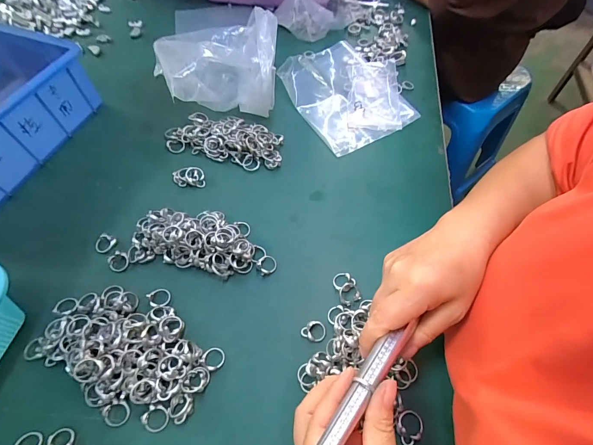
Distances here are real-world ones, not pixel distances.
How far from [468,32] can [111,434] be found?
0.848m

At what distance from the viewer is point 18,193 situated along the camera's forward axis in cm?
44.3

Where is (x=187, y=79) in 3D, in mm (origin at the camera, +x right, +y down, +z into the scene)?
(-138, -182, 434)

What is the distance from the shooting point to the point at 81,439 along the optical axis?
0.284 metres

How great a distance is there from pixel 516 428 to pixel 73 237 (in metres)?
0.466

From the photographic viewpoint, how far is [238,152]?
45.4 centimetres

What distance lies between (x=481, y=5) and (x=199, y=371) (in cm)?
73.5

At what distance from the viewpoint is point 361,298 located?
13.29 inches

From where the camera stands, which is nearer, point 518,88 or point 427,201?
point 427,201

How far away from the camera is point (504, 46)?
71.3 cm

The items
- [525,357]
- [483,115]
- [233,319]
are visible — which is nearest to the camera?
[525,357]

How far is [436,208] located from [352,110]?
0.665ft

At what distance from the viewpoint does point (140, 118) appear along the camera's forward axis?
522 millimetres

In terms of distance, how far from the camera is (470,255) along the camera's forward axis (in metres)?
0.243

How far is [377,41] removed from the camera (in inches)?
22.59

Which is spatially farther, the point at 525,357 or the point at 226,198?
the point at 226,198

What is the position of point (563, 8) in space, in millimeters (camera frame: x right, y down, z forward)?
(574, -458, 667)

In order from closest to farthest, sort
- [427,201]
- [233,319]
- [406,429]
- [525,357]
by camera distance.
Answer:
[525,357] → [406,429] → [233,319] → [427,201]

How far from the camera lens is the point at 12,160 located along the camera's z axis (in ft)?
1.409

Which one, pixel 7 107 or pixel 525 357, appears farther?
pixel 7 107

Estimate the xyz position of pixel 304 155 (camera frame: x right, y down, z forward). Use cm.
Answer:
(1.4, -9.5, 46.2)

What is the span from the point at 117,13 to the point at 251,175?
19.96 inches

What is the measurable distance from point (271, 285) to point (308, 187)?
146 millimetres
